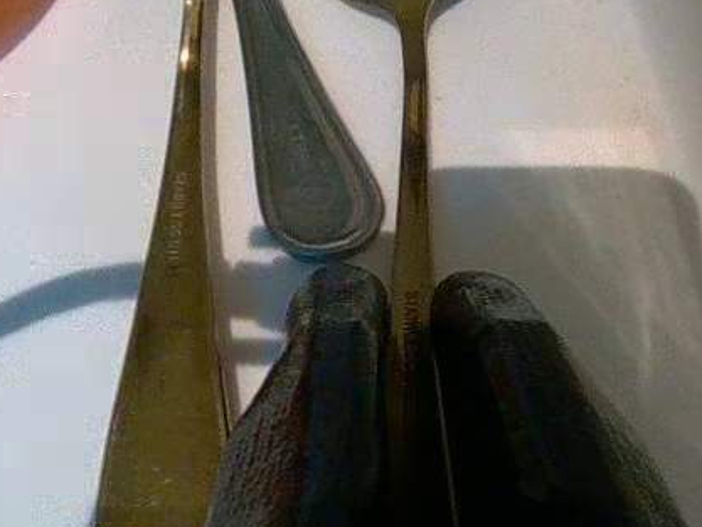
The point at (675, 438) closer than 20 centimeters to the lens? Answer yes or no.

Yes

Range to the point at (571, 364)?

8 centimeters

What's the depth to the point at (310, 180)?

12 centimeters

The point at (98, 19) is further than the point at (165, 255) by how much?

3 centimeters

